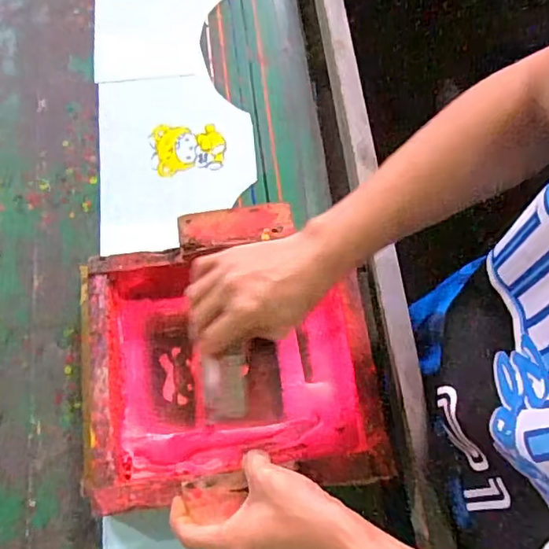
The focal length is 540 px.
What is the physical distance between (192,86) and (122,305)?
0.944 ft

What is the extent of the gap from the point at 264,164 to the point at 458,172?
254 mm

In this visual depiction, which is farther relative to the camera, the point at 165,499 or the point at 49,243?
the point at 49,243

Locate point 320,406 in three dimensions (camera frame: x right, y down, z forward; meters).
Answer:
(0.046, 0.133, 0.543)

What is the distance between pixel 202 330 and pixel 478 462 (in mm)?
241

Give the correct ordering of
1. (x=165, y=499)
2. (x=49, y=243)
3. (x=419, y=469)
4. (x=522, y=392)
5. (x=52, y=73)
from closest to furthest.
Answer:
1. (x=522, y=392)
2. (x=165, y=499)
3. (x=419, y=469)
4. (x=49, y=243)
5. (x=52, y=73)

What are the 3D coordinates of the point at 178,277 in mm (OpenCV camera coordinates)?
(-100, 3, 566)

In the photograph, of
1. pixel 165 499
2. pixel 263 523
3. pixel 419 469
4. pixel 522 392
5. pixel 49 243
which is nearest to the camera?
pixel 522 392

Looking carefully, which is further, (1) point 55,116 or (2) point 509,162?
(1) point 55,116

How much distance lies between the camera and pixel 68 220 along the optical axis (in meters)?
0.601

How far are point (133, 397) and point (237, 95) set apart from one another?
38.0cm

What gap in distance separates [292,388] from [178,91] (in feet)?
1.266

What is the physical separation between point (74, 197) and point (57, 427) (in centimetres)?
25.0

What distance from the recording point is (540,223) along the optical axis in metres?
0.329

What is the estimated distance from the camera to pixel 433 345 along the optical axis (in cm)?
59.3

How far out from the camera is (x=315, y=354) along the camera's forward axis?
1.834 feet

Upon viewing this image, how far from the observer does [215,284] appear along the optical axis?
1.498ft

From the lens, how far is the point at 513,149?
0.418 metres

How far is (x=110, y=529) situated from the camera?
0.500 meters

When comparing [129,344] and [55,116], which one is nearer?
[129,344]

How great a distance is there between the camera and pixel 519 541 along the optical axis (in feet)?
1.560

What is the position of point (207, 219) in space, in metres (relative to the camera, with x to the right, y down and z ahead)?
(-0.067, -0.055, 0.540)

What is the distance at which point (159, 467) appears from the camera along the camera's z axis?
1.702ft
